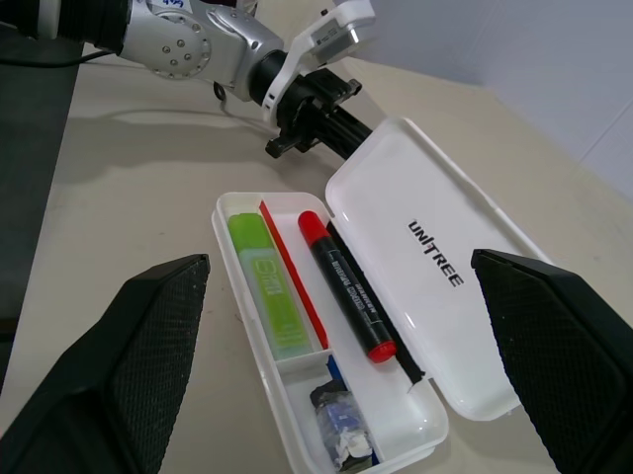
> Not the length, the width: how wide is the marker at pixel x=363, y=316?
1.7 centimeters
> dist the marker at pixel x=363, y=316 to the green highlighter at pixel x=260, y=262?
7.3 centimeters
